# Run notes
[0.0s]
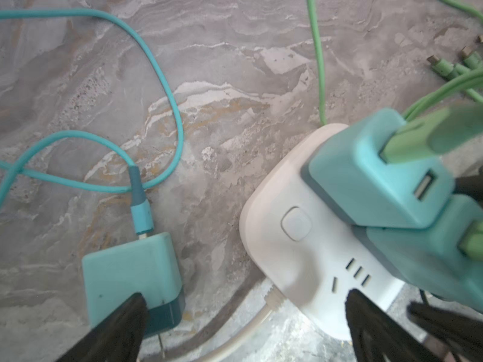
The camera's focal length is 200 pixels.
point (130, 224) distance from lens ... 0.128 meters
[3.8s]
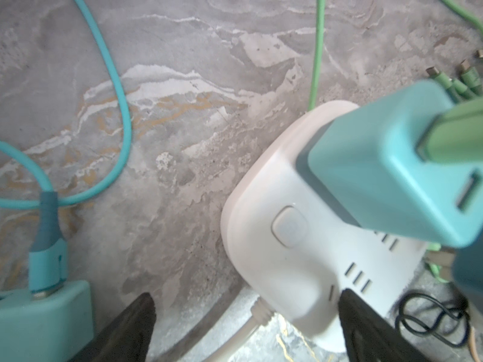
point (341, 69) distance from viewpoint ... 0.138 meters
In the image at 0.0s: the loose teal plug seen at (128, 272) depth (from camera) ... 0.102 meters
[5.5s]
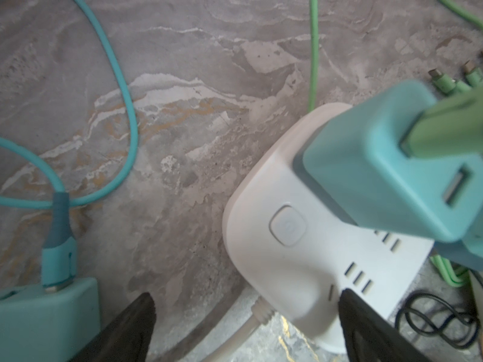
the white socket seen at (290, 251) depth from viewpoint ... 0.092 meters
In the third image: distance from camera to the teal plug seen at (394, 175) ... 0.050 meters
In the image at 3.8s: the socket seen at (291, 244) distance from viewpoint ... 0.090 meters
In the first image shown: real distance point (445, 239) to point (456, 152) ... 0.154 meters
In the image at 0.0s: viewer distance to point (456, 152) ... 0.168 meters
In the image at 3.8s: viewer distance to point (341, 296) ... 0.090 meters
